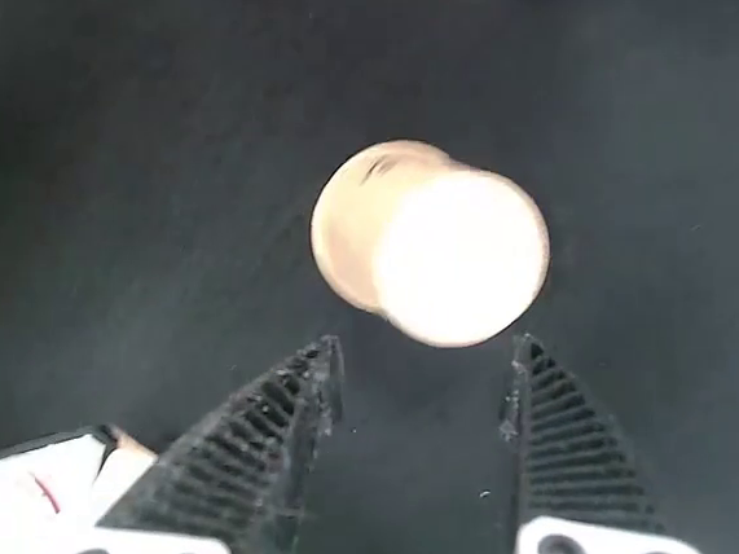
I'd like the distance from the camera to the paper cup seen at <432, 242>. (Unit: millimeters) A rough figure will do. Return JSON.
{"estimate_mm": 182}
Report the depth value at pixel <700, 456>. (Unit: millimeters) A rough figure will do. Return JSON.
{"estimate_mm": 333}
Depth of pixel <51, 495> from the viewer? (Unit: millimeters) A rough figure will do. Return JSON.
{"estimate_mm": 225}
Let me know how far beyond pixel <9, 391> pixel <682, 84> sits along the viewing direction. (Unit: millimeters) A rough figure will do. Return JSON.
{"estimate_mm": 39}
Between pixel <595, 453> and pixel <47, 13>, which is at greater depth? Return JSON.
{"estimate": "pixel <47, 13>"}
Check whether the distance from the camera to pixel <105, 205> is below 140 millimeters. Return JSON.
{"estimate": false}
